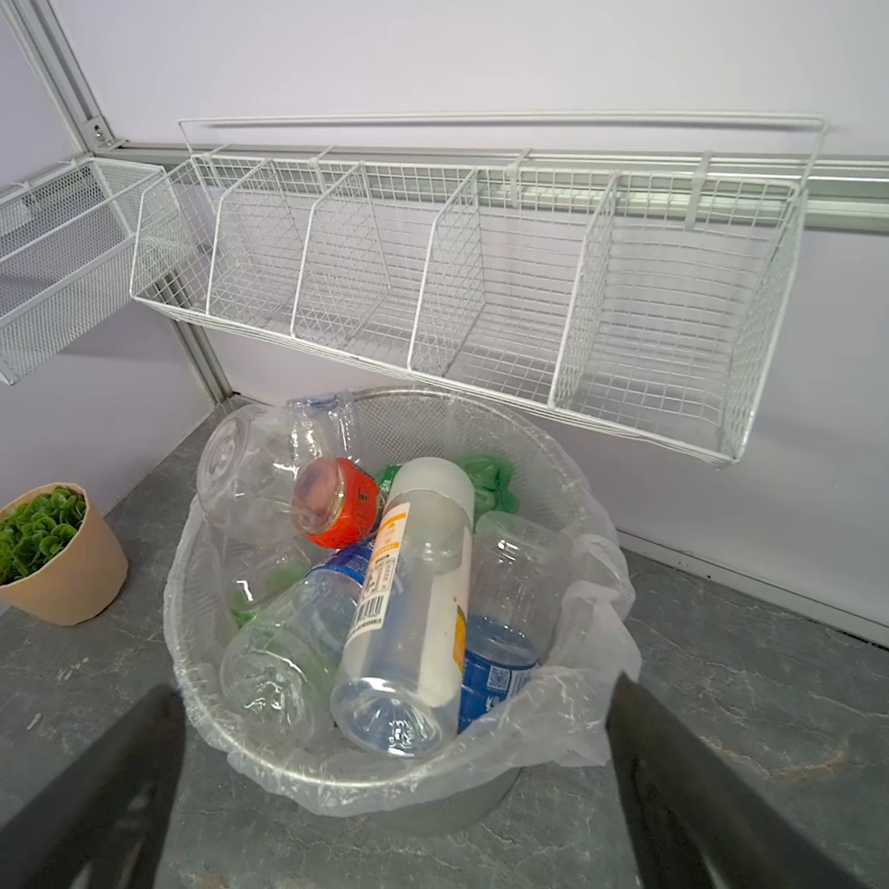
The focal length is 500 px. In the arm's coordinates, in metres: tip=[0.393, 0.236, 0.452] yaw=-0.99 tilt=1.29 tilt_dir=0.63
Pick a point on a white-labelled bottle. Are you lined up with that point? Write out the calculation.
White-labelled bottle: pixel (408, 616)
Spot straight below the gripper: below the image
Offset right in the image ≈ -0.011 m
Offset up in the image ≈ 0.084 m
Image right, in the arm's axes = (cos(yaw), sin(yaw)) = (cos(-0.99), sin(-0.99)) = (0.549, -0.836)
Image up, in the arm's axes = (-sin(yaw), cos(yaw)) = (0.836, 0.549)
Move = offset right · image right + offset up · image up = -0.011 · (0.549, -0.836) + 0.084 · (0.836, 0.549) = (0.064, 0.055) m
Goal = tip + move = (0.393, 0.236) + (0.064, 0.055) = (0.457, 0.291) m
Distance to move = √(0.064² + 0.055²) = 0.084 m
Lined up (within 0.02 m)? 0.084 ≥ 0.02, so no
